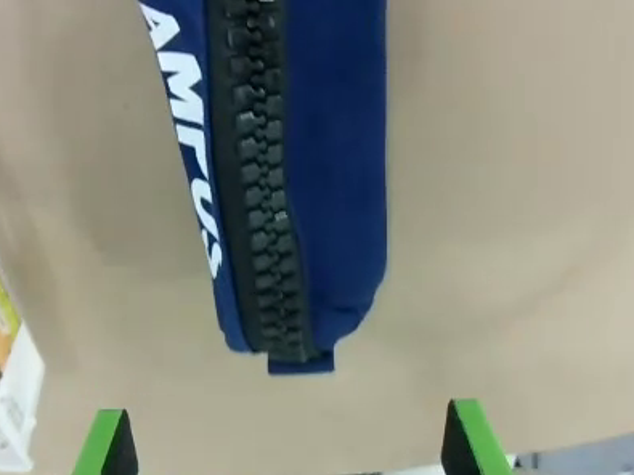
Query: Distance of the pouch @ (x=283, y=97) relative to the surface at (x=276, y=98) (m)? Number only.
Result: 0.003
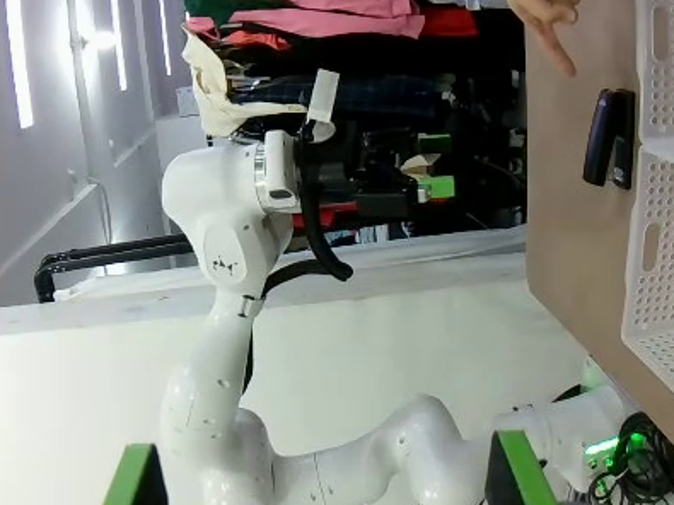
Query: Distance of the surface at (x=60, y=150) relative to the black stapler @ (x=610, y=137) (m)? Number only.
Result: 3.114
